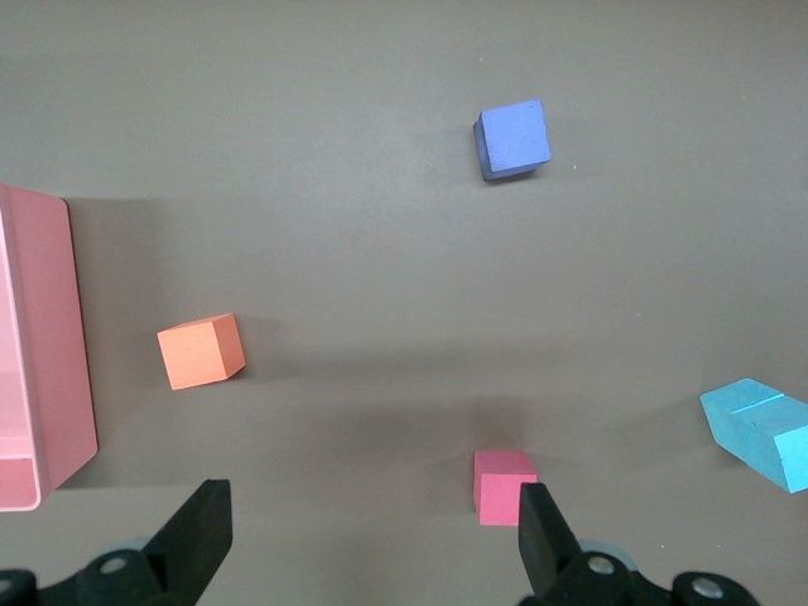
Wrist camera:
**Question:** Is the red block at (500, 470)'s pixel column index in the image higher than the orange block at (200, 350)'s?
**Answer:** Yes.

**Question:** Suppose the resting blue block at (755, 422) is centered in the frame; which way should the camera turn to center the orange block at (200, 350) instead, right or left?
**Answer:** Left.

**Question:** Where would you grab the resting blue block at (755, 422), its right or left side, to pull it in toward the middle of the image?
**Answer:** Left.

